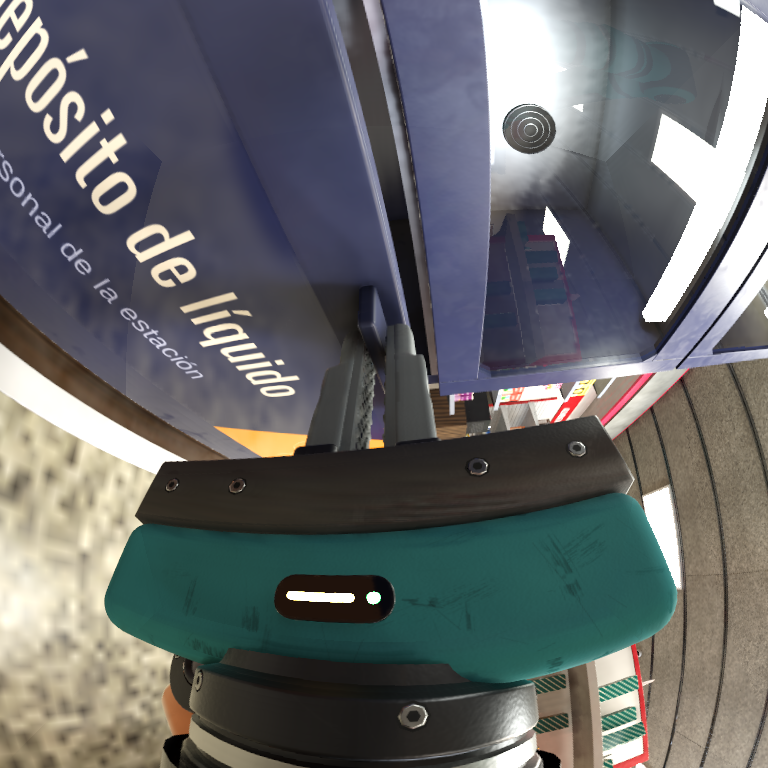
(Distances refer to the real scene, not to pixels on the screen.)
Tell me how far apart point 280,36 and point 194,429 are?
1.008 feet

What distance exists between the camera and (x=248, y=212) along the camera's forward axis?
0.313ft

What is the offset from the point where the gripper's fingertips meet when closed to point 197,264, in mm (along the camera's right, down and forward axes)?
(-74, -31, -39)

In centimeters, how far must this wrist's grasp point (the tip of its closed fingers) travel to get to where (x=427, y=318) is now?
26.1

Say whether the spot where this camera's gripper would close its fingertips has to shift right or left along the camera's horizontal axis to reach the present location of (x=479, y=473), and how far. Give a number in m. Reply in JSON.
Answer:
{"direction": "right", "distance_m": 0.019}

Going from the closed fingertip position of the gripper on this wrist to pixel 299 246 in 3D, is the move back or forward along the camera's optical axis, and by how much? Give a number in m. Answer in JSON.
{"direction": "back", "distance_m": 0.041}

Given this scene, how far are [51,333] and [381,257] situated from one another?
223mm

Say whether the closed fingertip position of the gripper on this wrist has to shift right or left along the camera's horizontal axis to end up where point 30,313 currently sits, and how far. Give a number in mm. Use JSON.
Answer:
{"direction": "left", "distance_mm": 223}

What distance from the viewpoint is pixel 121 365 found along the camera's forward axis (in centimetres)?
17.6

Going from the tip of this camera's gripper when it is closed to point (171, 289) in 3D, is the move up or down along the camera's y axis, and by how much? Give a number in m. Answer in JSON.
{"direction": "up", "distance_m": 0.025}

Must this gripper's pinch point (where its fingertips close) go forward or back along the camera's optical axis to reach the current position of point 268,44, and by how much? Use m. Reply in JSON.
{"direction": "back", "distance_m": 0.104}

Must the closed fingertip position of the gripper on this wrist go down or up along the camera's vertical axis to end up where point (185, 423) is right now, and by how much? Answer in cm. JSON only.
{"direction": "down", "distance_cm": 5.4}

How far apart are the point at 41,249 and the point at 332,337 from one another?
161 millimetres

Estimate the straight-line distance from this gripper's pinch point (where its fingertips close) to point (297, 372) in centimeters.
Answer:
6.2

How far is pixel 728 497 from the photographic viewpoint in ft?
5.142

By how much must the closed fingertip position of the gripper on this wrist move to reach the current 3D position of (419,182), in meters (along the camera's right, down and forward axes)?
(0.029, -0.137, 0.067)

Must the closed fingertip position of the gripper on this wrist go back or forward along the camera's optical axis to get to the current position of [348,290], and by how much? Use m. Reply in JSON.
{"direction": "back", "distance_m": 0.019}

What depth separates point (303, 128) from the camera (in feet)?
0.236

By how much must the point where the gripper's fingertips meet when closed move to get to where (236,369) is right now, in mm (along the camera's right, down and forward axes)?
(-87, 9, 32)

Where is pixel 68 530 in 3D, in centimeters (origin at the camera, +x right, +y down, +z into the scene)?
(-32.0, 14.9, 19.9)
